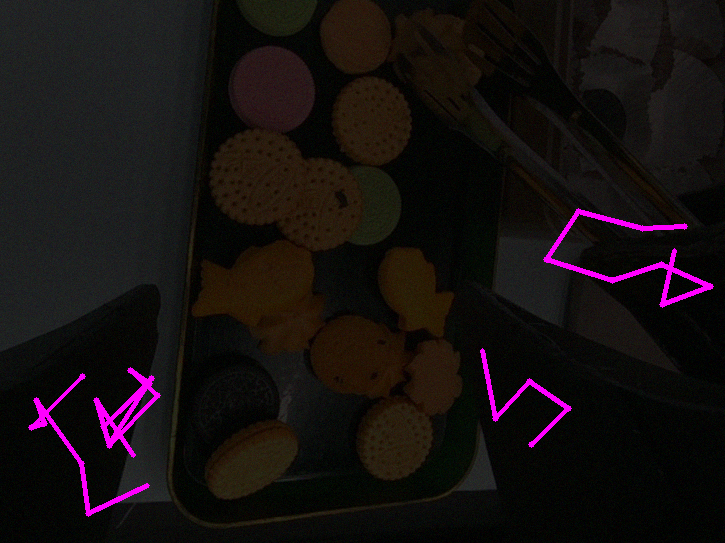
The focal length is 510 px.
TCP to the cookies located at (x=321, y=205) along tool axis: 9.7cm
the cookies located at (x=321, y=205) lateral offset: right 0.7cm
